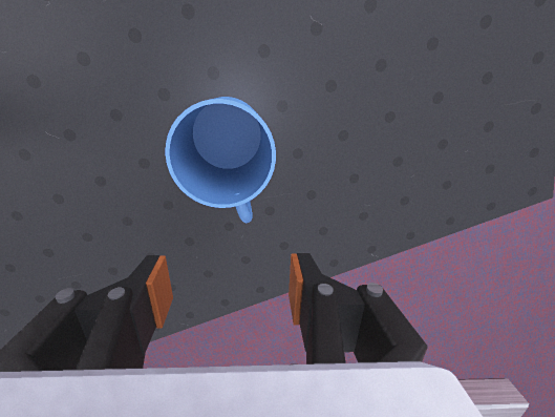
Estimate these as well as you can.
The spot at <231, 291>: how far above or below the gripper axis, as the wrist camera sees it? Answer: down: 8.4 inches
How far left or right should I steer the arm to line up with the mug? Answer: left: 1.1 inches
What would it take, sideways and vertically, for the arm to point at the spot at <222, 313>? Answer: left: 1.6 inches, down: 10.0 inches
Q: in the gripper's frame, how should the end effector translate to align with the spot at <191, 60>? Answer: left: 2.1 inches, up: 3.4 inches
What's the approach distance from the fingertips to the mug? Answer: 8.7 inches
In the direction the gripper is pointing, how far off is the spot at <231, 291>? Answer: 8.5 inches
